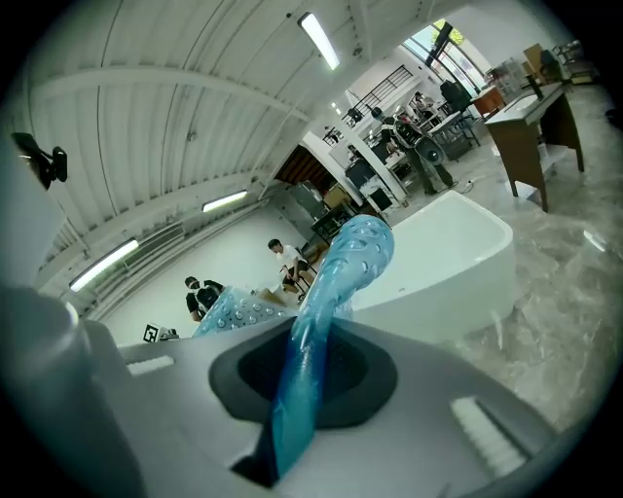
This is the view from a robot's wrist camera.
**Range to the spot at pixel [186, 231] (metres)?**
about 2.886 m

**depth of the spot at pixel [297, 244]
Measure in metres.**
about 5.445 m

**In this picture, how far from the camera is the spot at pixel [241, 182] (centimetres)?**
about 309.1 cm

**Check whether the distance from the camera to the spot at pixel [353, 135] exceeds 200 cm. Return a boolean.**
true

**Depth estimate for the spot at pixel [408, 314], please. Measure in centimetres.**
about 63.7 cm

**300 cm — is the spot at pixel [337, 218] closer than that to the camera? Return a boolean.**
false

